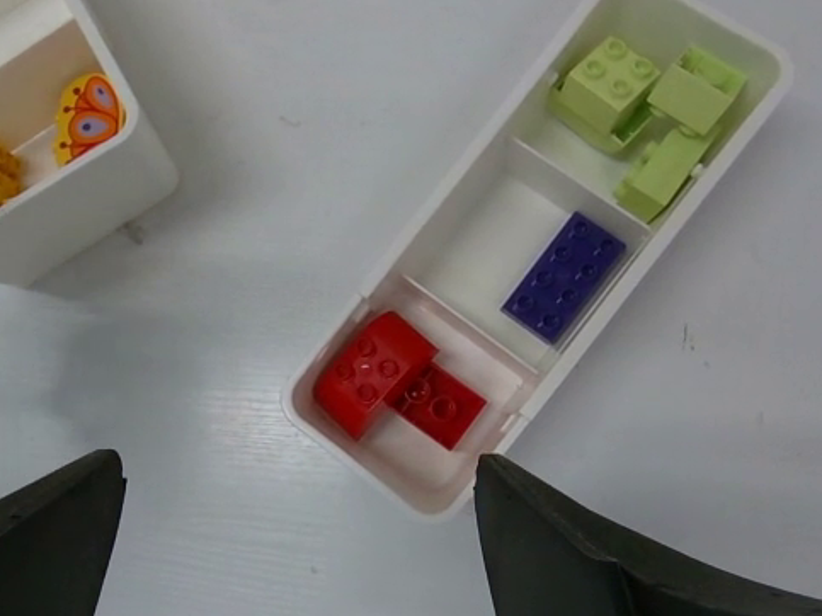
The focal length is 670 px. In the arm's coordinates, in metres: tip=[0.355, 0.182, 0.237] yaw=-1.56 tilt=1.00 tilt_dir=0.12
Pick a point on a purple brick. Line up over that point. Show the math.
Purple brick: at (576, 261)
Spot straight below the gripper: (376, 467)
Error right in the picture ≈ 0.101 m
Error up in the picture ≈ 0.105 m
Picture right, in the arm's axes = (cos(yaw), sin(yaw)) = (cos(-1.56), sin(-1.56)) = (0.011, -1.000)
Picture up, in the arm's axes = (-sin(yaw), cos(yaw)) = (1.000, 0.011)
Move = error right × picture right + error up × picture up = 0.101 × (0.011, -1.000) + 0.105 × (1.000, 0.011) = (0.106, -0.100) m
Target = tip + move = (0.355, 0.182) + (0.106, -0.100) = (0.461, 0.082) m
Length of the move = √(0.106² + (-0.100)²) = 0.146 m
Already lined up (within 0.02 m)? 0.146 ≥ 0.02, so no
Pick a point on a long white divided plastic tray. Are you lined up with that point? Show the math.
Long white divided plastic tray: at (455, 264)
Spot straight below the gripper: (376, 467)
Error right in the picture ≈ 0.039 m
Error up in the picture ≈ 0.110 m
Picture right, in the arm's axes = (cos(yaw), sin(yaw)) = (cos(-1.56), sin(-1.56)) = (0.011, -1.000)
Picture up, in the arm's axes = (-sin(yaw), cos(yaw)) = (1.000, 0.011)
Move = error right × picture right + error up × picture up = 0.039 × (0.011, -1.000) + 0.110 × (1.000, 0.011) = (0.110, -0.038) m
Target = tip + move = (0.355, 0.182) + (0.110, -0.038) = (0.465, 0.144) m
Length of the move = √(0.110² + (-0.038)²) = 0.116 m
Lined up (within 0.02 m)? 0.116 ≥ 0.02, so no
